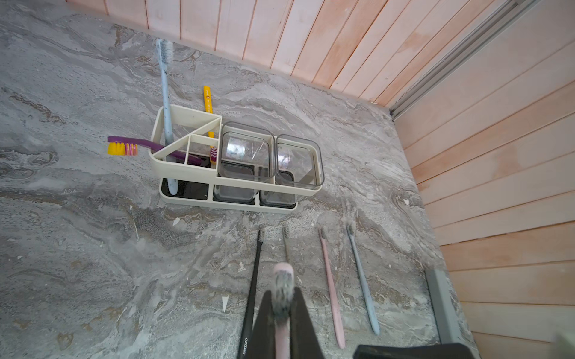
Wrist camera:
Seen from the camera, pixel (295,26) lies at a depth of 46.3 cm.
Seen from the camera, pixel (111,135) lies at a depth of 31.3 cm.
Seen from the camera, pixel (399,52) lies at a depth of 54.5 cm.
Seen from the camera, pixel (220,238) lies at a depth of 31.4 cm.
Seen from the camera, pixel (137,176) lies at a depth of 30.2 cm.
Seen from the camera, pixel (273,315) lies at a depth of 8.6 cm.
